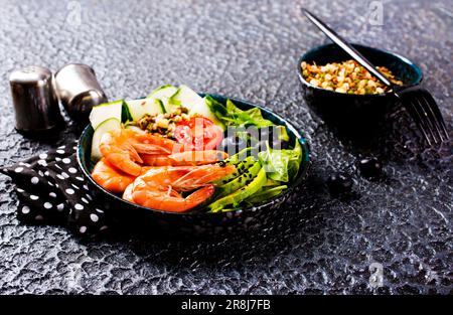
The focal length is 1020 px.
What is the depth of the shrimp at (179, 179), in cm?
83.9
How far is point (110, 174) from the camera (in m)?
0.85
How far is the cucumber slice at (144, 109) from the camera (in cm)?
92.8
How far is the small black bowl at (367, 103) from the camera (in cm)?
96.2
